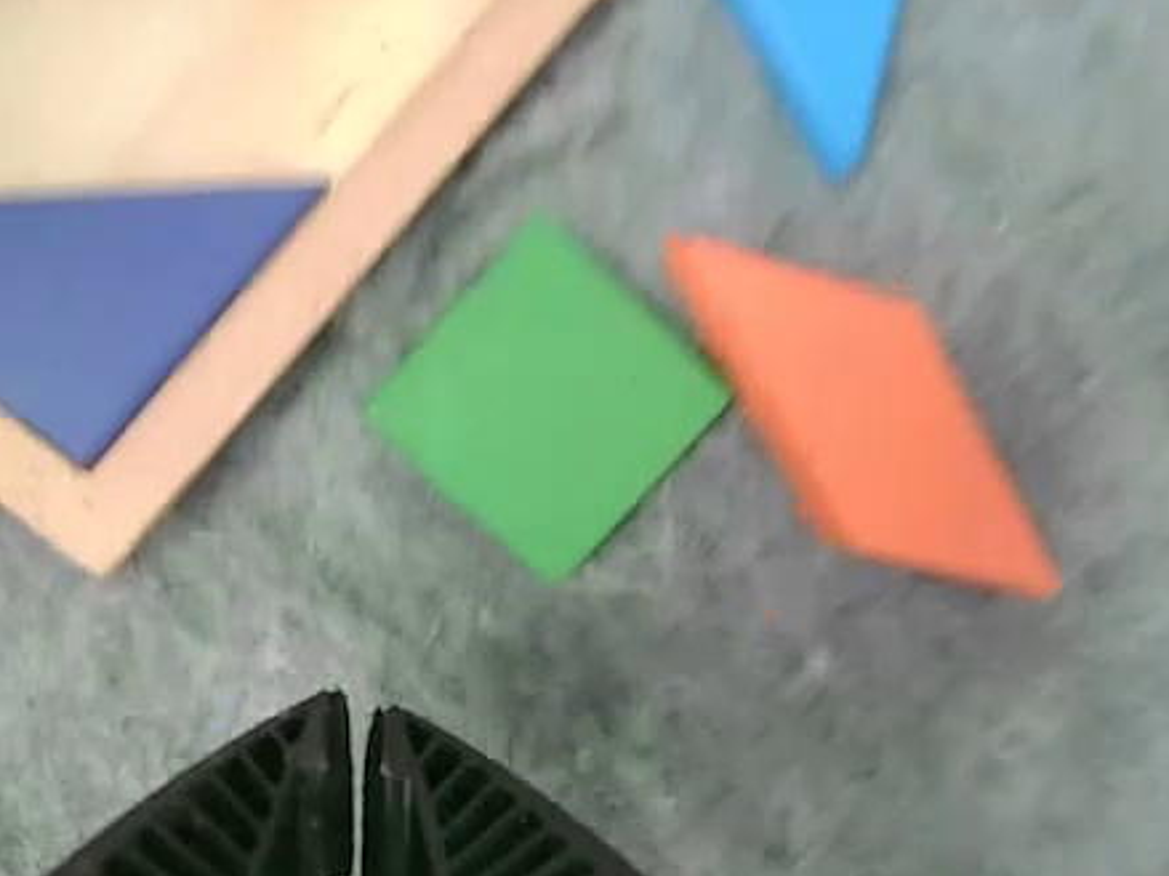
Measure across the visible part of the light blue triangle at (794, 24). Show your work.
Real size ≈ 2.1 cm
Endpoints: (733, 11), (889, 46)
Apparent size = √((889 − 733)² + (46 − 11)²) = 160 px
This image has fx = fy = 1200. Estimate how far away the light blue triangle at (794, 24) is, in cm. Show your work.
Depth = focal length × real size ÷ apparent size = 1200 × 2.1 ÷ 160 = 15.8 cm
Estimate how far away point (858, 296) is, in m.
0.161
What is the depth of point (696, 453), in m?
0.171
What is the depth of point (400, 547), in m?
0.167
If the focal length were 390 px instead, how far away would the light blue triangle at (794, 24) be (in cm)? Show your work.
Depth = focal length × real size ÷ apparent size = 390 × 2.1 ÷ 160 = 5.1 cm
